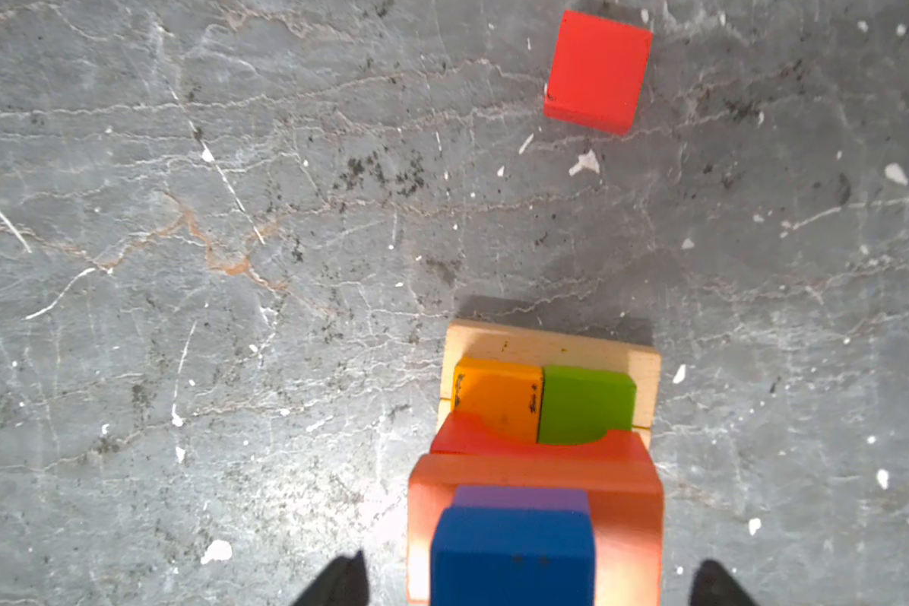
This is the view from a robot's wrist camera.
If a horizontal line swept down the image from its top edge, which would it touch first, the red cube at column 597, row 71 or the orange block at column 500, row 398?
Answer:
the red cube
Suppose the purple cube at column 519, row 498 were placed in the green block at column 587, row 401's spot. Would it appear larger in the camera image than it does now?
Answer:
no
